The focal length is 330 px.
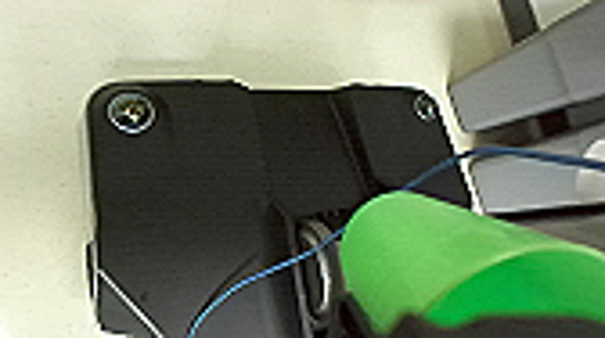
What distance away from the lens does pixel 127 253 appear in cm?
38.3

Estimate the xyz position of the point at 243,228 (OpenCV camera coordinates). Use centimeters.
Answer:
(-7.8, 7.8, 43.1)

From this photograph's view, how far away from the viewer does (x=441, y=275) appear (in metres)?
0.135

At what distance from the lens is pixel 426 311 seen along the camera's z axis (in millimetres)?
130

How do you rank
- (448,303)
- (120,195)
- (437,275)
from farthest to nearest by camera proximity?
(120,195) > (448,303) > (437,275)

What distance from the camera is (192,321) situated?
382 millimetres

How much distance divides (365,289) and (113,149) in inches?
14.65

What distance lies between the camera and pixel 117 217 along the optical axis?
0.390m

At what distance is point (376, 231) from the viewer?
175 mm

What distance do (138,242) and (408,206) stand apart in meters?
0.336

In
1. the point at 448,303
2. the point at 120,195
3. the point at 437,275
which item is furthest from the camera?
the point at 120,195

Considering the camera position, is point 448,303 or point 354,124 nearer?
point 448,303

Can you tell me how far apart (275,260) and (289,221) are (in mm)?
58

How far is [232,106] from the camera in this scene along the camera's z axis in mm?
483

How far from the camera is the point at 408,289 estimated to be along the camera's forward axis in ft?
0.464

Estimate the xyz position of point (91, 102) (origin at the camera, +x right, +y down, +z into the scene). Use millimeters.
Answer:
(-268, -85, 415)

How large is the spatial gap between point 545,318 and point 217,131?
0.427m

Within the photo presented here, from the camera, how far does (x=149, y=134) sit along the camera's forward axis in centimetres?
43.0

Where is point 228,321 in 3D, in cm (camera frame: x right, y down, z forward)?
(-8.8, 18.4, 39.2)

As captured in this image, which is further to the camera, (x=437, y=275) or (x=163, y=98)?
(x=163, y=98)

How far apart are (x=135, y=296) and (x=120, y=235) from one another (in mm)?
73

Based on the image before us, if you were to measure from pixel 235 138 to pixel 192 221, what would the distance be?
13.0 cm

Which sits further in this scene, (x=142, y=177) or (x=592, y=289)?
(x=142, y=177)
